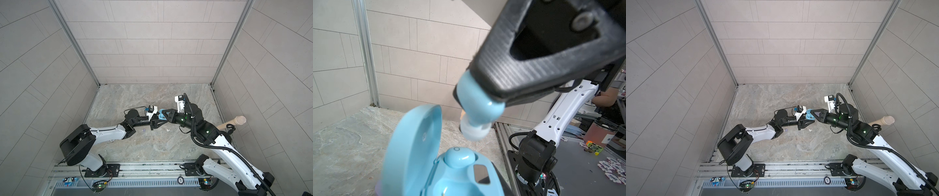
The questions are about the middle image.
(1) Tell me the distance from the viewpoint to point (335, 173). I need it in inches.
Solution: 11 in.
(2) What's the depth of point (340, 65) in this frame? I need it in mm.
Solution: 463 mm.
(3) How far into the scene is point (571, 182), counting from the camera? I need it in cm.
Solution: 40 cm.
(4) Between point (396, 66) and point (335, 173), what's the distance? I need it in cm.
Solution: 47 cm.
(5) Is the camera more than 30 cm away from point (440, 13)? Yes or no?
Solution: Yes.
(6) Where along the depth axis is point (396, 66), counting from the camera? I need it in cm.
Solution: 60 cm.
